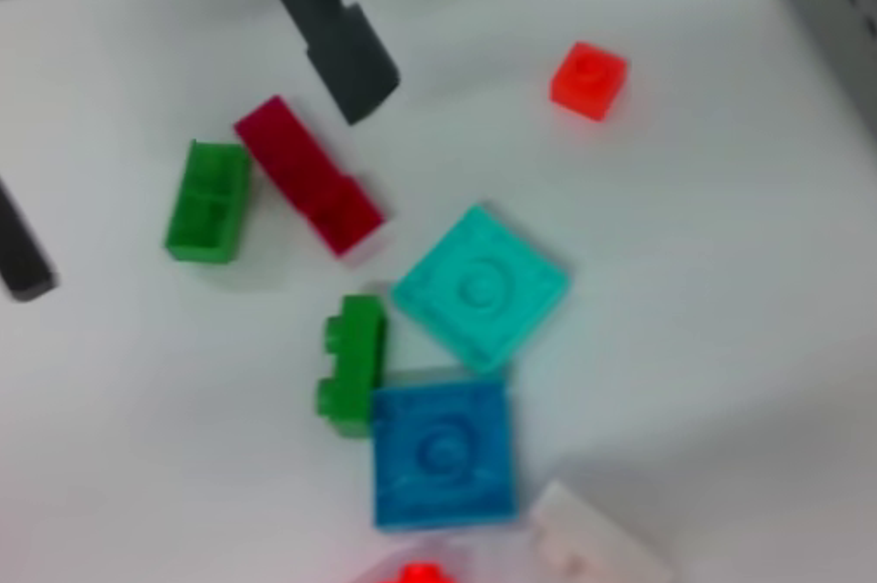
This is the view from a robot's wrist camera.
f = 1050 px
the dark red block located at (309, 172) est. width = 1.6cm
